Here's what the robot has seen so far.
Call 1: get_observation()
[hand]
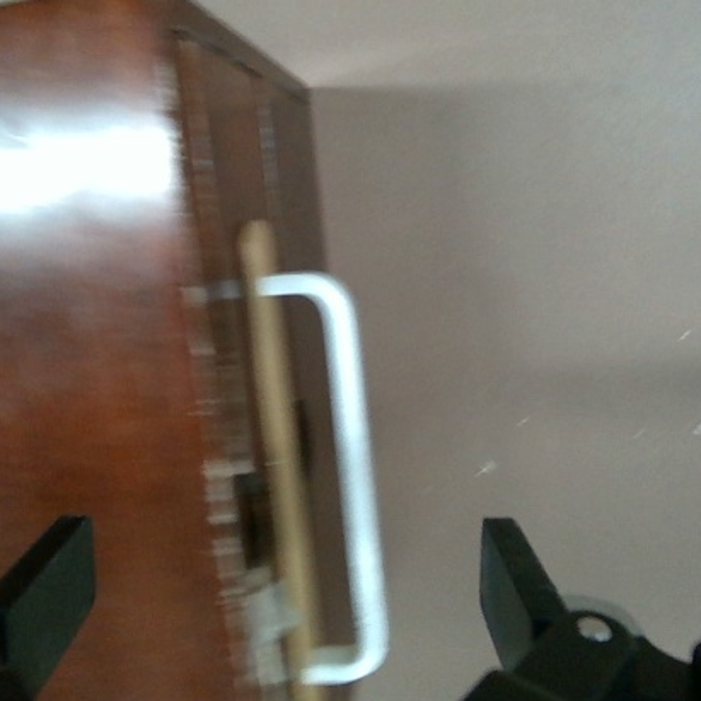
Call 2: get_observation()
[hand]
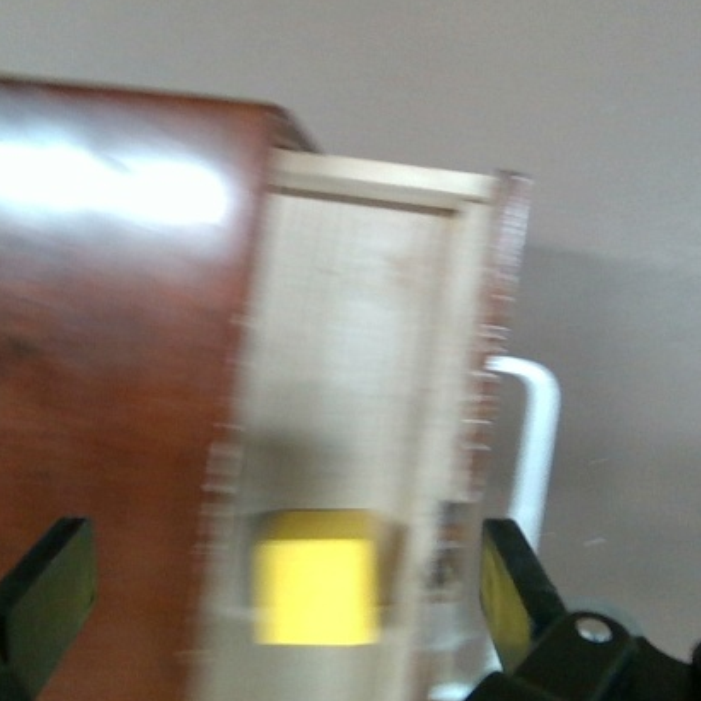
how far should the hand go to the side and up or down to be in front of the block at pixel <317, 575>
right by 0.2 inches / down by 2.7 inches
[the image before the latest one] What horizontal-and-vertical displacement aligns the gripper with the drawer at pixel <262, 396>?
left by 0.6 inches / up by 0.8 inches
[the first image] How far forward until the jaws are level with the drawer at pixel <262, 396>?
approximately 3.2 inches
